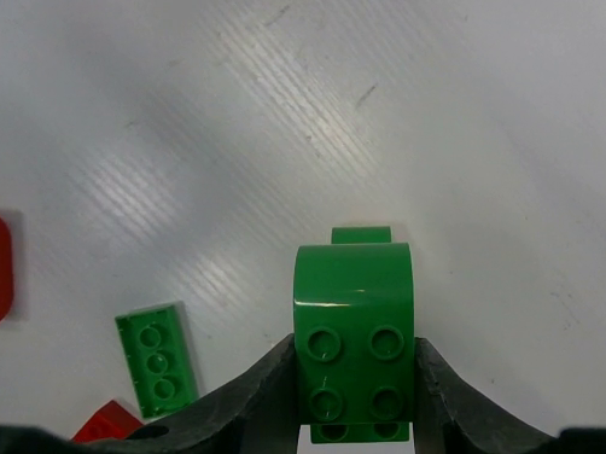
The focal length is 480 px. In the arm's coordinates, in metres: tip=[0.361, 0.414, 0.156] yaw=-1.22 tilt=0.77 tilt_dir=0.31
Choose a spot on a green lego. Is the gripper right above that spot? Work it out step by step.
Green lego: at (150, 332)
Going straight down, the gripper lands at: (358, 346)
Gap right in the picture ≈ -0.121 m
Gap up in the picture ≈ -0.021 m, ignoring height (the point only appears above the landing spot because of the viewpoint)
Picture right, in the arm's axes = (cos(yaw), sin(yaw)) = (cos(-1.22), sin(-1.22)) = (0.344, -0.939)
Picture up, in the arm's axes = (-sin(yaw), cos(yaw)) = (0.939, 0.344)
Move = gap right × picture right + gap up × picture up = -0.121 × (0.344, -0.939) + (-0.021) × (0.939, 0.344) = (-0.061, 0.106) m
New position = tip + move = (0.361, 0.414) + (-0.061, 0.106) = (0.300, 0.520) m
Distance to move = √((-0.061)² + 0.106²) = 0.122 m
Lined up (within 0.02 m)? 0.122 ≥ 0.02, so no
